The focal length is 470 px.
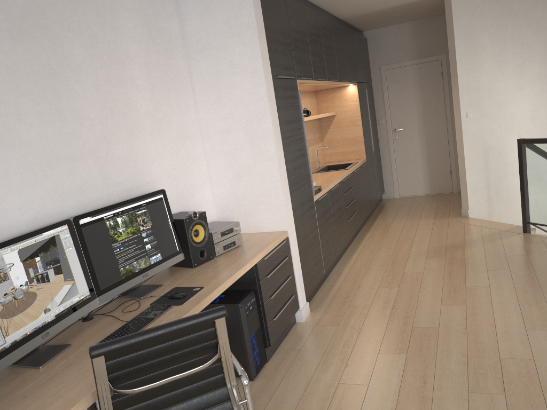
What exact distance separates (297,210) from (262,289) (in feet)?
3.08

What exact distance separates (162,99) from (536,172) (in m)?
3.76

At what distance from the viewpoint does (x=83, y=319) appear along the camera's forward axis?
95.1 inches

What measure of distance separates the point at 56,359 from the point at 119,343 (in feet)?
2.30

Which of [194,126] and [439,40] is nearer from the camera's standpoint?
[194,126]

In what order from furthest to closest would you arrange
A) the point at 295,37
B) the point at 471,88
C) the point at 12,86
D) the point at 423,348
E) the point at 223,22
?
the point at 471,88 → the point at 295,37 → the point at 223,22 → the point at 423,348 → the point at 12,86

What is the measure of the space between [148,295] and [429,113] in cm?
598

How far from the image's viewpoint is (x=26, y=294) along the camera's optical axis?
198cm

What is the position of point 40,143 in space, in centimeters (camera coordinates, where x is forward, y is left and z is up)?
(230, 113, 30)

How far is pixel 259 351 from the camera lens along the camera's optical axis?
10.1 feet

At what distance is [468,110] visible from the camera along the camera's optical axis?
5778mm

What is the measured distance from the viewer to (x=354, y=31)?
22.5ft

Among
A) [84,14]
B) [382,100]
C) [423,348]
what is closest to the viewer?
[84,14]

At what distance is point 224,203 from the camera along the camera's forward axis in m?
3.77

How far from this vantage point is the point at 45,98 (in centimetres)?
234

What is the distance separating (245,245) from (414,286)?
1.63 metres

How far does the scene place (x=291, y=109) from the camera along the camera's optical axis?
3.92 metres

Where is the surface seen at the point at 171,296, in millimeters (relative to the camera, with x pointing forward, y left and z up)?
(2517, 541, -484)

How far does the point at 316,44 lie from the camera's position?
15.6ft

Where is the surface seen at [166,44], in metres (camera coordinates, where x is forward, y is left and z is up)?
(3.36, 0.76, 1.14)

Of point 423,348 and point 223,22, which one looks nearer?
point 423,348

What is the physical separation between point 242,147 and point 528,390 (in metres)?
2.39

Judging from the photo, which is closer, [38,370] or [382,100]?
[38,370]
